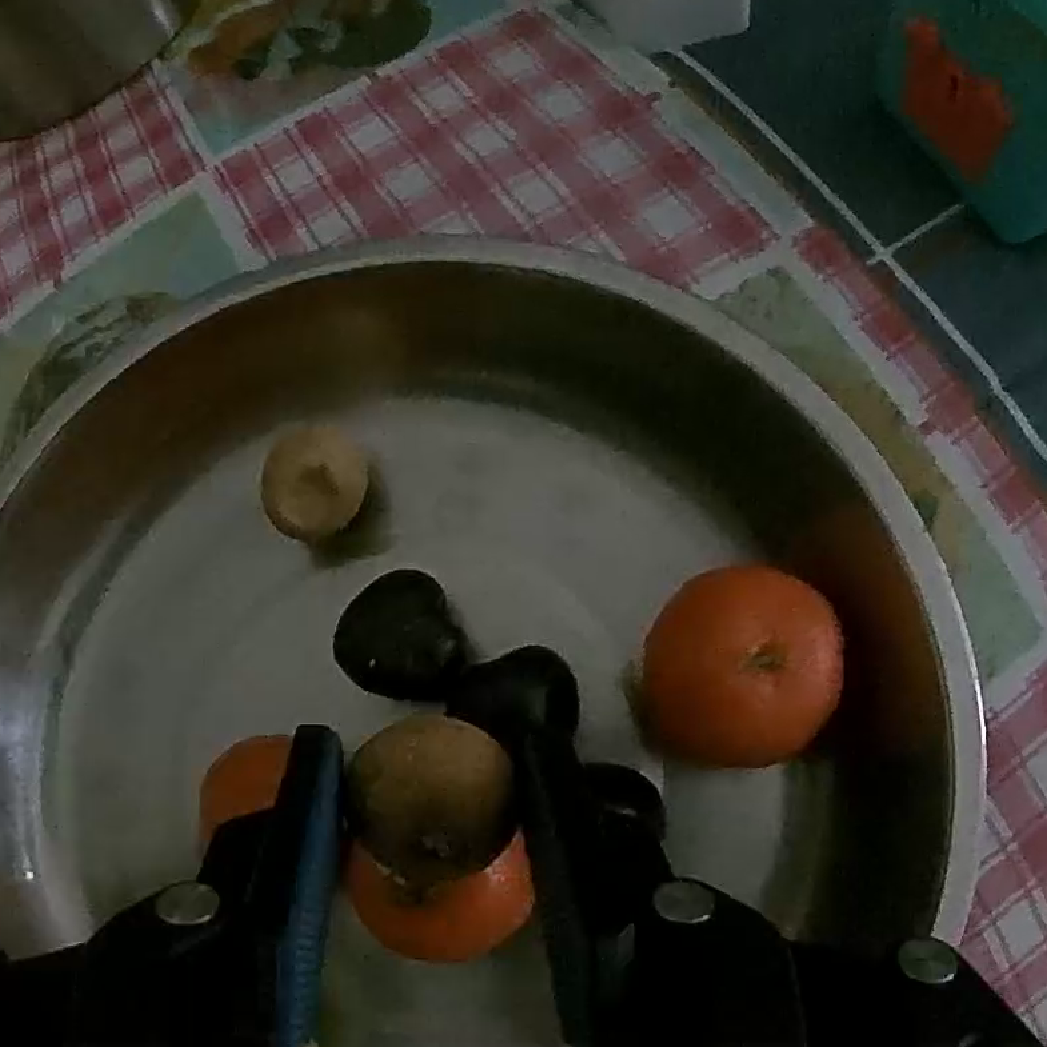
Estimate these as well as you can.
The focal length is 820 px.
If you swept your gaze across the photo from one side edge to the other, which edge, right or left, should you start from to reach the small round brownish-yellow fruit near x=318, y=475 as early as possible?
left
When the small round brownish-yellow fruit near x=318, y=475 is dragged toward the photo's centre, which side of it trails, left or right?
left
